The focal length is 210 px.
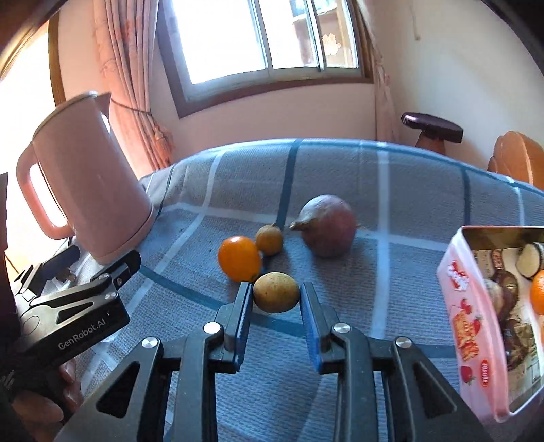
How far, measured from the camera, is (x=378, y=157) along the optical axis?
195 millimetres

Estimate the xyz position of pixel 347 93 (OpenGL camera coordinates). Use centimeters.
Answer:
(61.5, 117.6, -138.0)

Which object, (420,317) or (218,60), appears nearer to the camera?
(420,317)

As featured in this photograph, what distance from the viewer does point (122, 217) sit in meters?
0.227

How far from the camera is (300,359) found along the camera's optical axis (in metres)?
0.119

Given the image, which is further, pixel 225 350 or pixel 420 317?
pixel 420 317

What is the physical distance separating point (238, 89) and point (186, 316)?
44.54 inches

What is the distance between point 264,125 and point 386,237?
114.6 centimetres

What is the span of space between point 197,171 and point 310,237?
19.8 centimetres

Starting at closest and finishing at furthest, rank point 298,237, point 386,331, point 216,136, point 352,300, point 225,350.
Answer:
point 225,350
point 386,331
point 352,300
point 298,237
point 216,136

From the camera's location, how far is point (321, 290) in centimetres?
15.7

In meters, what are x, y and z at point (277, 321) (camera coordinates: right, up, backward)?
(0.003, -0.064, -0.144)

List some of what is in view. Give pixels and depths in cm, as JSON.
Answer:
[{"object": "yellow fruit", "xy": [276, 292], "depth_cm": 11.1}]

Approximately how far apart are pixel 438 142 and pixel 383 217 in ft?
5.952

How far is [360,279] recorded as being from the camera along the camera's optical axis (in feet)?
0.511

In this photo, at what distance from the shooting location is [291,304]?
113mm

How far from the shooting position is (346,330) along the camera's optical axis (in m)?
0.073

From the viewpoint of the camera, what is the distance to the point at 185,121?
0.830m
